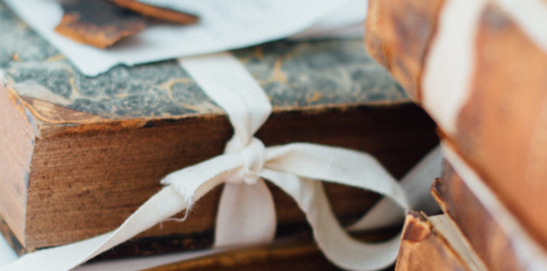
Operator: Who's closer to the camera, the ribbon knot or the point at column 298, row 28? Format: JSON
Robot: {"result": "ribbon knot"}
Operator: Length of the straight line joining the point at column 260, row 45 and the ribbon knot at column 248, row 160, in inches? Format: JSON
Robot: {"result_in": 2.6}
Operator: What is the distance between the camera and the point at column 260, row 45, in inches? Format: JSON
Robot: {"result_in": 12.1}
